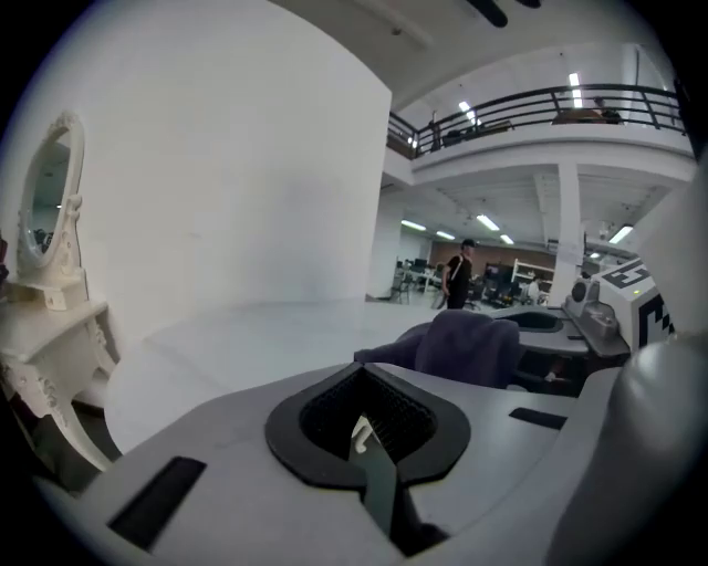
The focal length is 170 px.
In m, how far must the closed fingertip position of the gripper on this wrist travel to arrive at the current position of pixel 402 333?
0.52

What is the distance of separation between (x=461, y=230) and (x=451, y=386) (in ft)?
19.79

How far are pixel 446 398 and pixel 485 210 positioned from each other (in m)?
4.87

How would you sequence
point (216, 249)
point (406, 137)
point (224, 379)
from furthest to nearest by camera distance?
point (406, 137), point (216, 249), point (224, 379)

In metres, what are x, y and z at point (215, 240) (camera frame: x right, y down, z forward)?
(-0.531, -0.153, 0.508)

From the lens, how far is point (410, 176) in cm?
272.6

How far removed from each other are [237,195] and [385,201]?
4.10 meters

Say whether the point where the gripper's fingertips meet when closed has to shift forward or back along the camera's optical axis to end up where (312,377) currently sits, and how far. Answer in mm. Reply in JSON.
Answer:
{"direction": "back", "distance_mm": 27}

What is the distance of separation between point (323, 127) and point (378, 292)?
415.1 centimetres

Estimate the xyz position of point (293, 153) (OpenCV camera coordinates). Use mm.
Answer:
(-257, -521, 558)

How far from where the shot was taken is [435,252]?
521.0 cm

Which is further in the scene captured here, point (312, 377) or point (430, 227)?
point (430, 227)

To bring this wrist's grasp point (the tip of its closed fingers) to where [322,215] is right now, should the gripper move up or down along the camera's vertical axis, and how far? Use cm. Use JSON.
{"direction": "up", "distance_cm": 34.2}

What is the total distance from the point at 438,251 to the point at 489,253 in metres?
1.89

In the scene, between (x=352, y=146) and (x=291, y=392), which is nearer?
(x=291, y=392)

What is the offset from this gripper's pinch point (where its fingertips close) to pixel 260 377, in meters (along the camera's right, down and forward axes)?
(-0.209, 0.148, 0.183)

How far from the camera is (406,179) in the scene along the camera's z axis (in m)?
2.70

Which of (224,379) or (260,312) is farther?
(260,312)

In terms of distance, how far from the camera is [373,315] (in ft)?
2.37

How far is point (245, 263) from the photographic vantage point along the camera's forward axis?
1.914 feet

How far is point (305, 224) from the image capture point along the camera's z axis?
0.67 meters

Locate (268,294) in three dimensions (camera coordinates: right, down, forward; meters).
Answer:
(-0.376, 0.057, 0.658)

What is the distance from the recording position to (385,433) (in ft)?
0.25

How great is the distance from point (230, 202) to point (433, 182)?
2999 mm

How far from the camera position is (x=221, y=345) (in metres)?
0.35

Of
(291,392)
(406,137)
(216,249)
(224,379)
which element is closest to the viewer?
(291,392)

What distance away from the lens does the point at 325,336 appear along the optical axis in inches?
19.82
